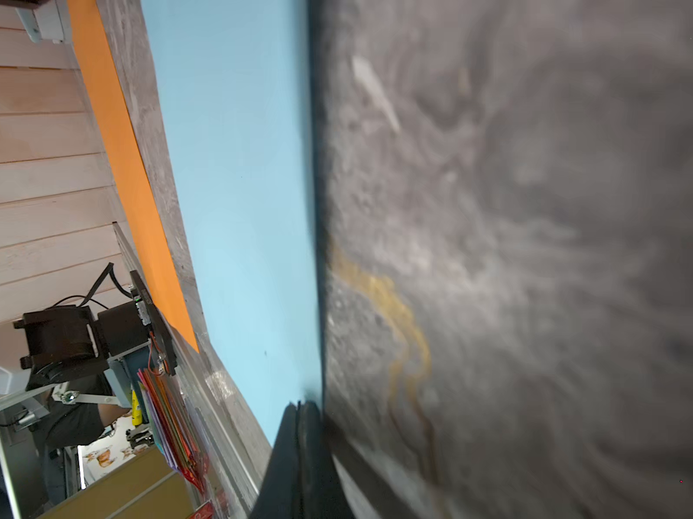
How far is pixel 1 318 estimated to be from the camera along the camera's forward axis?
0.478 metres

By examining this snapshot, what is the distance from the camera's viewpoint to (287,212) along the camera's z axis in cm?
7.0

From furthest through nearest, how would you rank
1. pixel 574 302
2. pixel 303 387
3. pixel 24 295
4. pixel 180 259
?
pixel 24 295 → pixel 180 259 → pixel 303 387 → pixel 574 302

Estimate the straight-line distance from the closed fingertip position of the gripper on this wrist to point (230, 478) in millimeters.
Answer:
262

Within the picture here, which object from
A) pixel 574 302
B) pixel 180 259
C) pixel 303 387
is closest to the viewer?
pixel 574 302

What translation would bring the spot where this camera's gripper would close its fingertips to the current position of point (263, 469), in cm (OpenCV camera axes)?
(-3.7, 6.9, 7.7)

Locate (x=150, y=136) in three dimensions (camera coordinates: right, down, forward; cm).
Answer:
(-10.4, -6.1, 14.0)

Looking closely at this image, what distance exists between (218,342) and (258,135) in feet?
0.429

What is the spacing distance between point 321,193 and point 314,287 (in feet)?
0.074

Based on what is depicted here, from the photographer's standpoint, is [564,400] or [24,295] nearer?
[564,400]

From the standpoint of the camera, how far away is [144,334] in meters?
0.359

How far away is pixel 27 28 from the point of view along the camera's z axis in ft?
1.027

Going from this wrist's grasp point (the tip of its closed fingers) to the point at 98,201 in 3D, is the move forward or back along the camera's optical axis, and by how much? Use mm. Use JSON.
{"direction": "forward", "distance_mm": 437}

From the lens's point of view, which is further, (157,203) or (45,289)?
(45,289)

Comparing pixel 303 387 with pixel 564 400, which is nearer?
pixel 564 400

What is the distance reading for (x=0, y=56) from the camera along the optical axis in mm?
378

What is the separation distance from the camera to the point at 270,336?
0.102m

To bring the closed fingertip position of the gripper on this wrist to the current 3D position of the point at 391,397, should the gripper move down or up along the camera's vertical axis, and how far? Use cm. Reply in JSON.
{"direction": "up", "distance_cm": 2.1}

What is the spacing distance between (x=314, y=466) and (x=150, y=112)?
0.153 metres

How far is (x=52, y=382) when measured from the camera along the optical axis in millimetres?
278

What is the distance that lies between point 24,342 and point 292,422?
0.387 meters

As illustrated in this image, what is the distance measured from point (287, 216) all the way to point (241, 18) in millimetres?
40

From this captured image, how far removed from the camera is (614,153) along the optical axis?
3.2 cm

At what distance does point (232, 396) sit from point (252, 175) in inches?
5.86

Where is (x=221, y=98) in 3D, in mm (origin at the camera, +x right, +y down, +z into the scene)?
(-33, -40, 72)

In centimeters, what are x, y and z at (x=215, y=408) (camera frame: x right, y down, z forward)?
(-11.2, 11.7, 23.3)

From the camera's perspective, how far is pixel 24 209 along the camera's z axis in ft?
1.488
